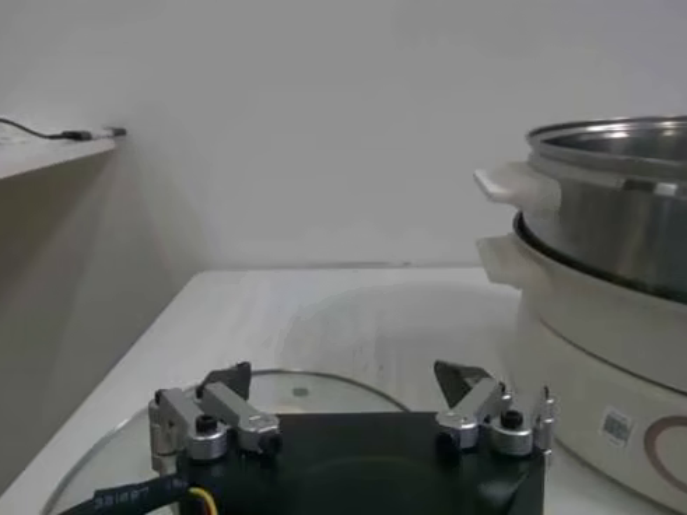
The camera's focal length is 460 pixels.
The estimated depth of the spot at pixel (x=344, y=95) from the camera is 628 mm.
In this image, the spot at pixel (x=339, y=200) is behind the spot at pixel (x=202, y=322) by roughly 123 mm.
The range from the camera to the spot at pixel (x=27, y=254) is 734 mm.
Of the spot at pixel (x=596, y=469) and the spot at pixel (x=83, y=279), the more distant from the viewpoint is the spot at pixel (x=83, y=279).
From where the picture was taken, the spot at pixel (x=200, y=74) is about 628 mm away.
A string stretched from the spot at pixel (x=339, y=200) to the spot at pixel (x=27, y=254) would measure 529 mm.
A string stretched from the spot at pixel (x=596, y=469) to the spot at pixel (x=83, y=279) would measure 749 mm.
